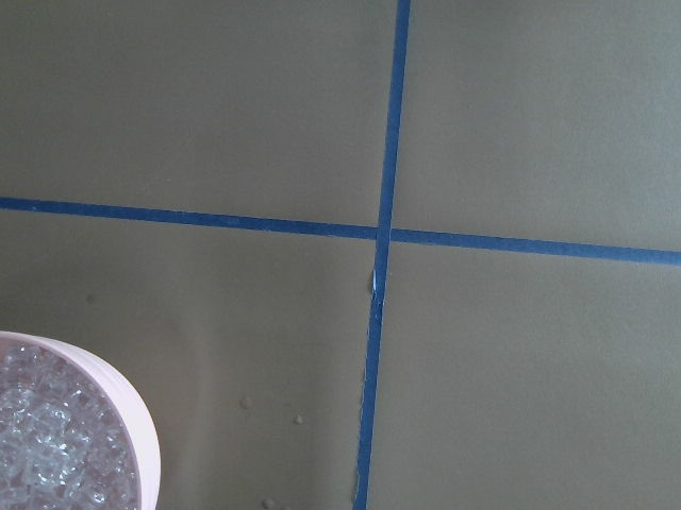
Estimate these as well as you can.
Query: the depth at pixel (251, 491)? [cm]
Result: 38.1 cm
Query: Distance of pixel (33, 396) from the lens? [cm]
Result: 35.3 cm
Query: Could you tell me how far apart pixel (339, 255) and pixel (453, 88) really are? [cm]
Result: 16.0 cm
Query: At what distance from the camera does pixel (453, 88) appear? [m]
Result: 0.389 m
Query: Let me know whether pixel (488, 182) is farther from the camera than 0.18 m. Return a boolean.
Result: true
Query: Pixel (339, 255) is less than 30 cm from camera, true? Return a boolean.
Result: false
